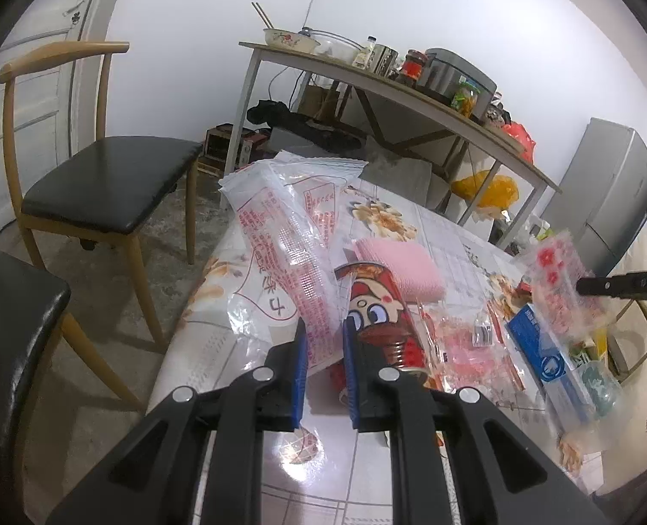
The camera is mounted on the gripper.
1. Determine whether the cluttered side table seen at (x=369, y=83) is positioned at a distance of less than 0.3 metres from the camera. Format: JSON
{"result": false}
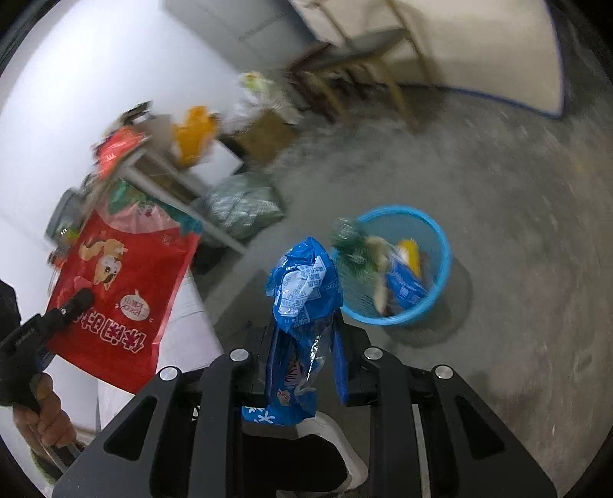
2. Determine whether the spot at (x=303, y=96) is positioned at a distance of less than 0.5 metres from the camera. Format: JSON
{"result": false}
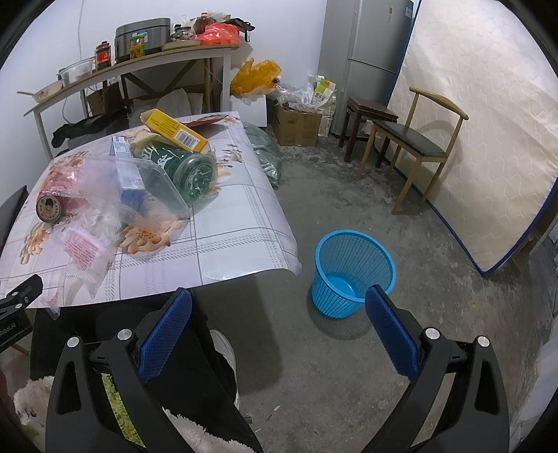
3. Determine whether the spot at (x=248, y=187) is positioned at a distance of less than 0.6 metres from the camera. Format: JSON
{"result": true}
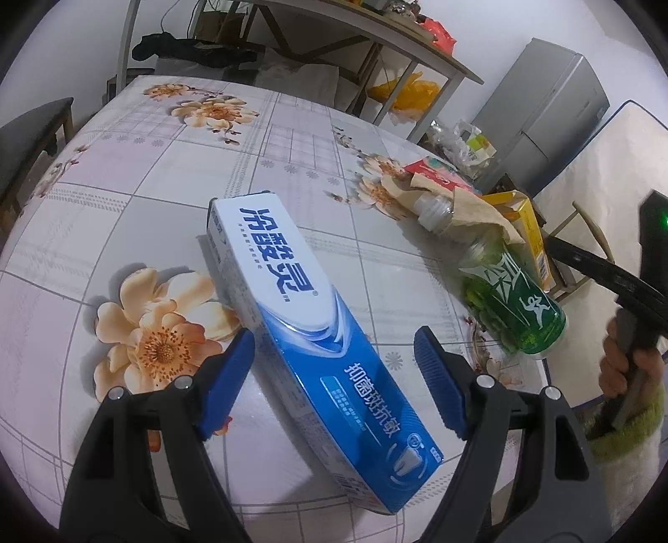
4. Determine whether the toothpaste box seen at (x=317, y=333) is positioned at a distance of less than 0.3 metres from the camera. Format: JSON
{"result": true}
